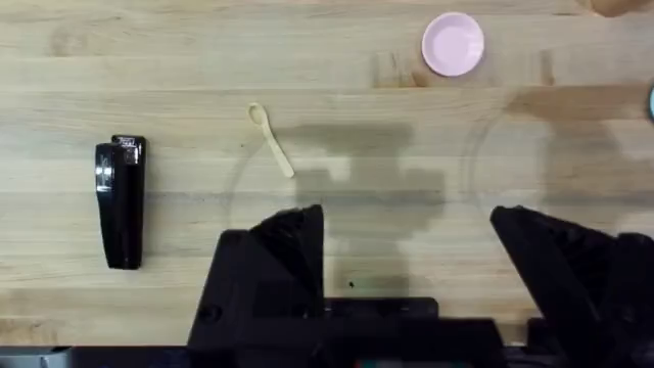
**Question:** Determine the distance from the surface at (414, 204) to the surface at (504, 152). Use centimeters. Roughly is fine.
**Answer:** approximately 14 centimeters

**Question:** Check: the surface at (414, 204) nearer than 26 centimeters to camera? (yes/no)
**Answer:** no

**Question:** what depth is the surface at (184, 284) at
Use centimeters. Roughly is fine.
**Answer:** approximately 53 centimeters

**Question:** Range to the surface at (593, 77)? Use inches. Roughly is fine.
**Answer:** approximately 19 inches

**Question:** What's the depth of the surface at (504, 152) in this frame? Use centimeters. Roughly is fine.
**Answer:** approximately 50 centimeters

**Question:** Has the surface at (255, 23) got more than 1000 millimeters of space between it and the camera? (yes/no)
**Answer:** no

